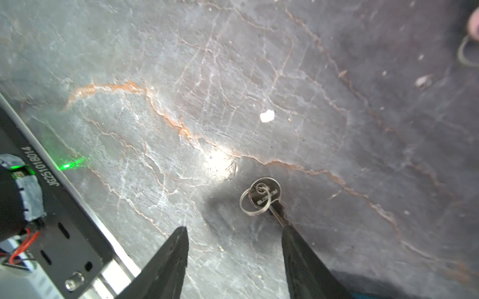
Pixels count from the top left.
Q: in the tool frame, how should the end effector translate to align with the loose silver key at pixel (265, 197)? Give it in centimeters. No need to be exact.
right: 2 centimeters, then up: 1 centimeter
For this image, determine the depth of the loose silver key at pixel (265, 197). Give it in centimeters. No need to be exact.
10 centimeters
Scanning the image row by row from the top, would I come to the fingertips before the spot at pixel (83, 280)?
yes
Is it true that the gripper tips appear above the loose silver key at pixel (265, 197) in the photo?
no
